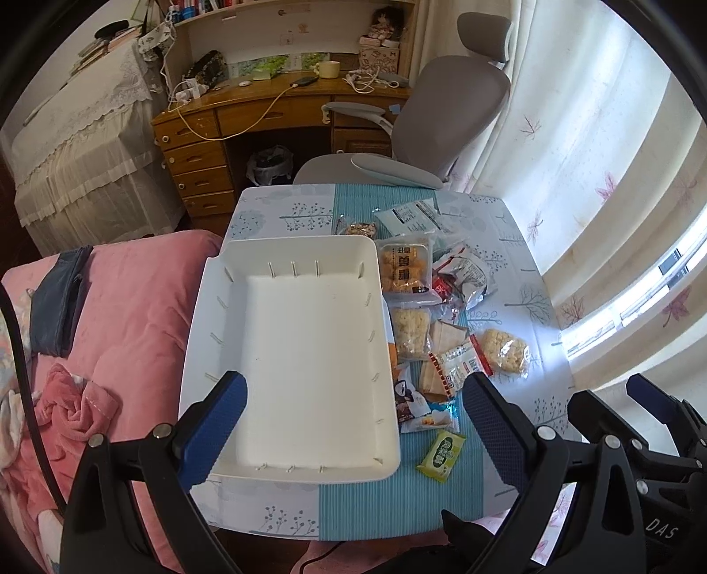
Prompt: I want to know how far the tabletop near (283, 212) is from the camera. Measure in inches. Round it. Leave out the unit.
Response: 21

